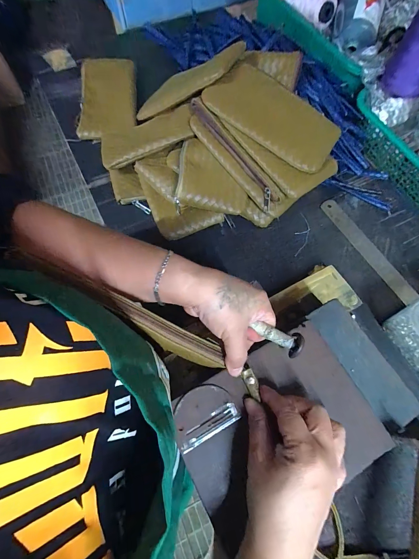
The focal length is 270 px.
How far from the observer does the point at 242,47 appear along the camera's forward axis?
1.456 ft

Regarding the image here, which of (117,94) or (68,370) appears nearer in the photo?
(68,370)

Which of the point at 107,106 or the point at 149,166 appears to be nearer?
the point at 149,166

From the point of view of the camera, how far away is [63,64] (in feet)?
1.98

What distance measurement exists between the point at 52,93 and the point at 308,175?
56.7cm

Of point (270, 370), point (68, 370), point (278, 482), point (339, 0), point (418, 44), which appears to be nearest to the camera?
point (68, 370)

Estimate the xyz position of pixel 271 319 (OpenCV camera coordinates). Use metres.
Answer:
(0.060, 0.039, 0.264)

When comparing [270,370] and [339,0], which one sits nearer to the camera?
[270,370]

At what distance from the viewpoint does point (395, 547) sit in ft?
0.95

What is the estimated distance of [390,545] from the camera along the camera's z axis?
0.957ft

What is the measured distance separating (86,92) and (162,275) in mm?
555

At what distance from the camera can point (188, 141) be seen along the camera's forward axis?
1.446 ft

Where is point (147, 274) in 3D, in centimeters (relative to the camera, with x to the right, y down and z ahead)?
(-5.4, -0.4, 23.7)

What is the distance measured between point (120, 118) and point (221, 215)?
299 mm

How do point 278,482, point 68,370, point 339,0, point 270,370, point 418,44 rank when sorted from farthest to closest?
1. point 339,0
2. point 418,44
3. point 270,370
4. point 278,482
5. point 68,370

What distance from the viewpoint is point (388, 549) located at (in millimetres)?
290

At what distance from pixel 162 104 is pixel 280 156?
9.56 inches

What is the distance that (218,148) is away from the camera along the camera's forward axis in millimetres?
429

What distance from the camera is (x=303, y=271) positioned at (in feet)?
1.44

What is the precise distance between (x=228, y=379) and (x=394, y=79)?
1.866 feet

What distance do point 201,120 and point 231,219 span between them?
15.9 cm

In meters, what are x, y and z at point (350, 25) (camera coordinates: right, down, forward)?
(0.252, -0.455, 0.487)

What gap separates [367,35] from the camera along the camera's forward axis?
495mm
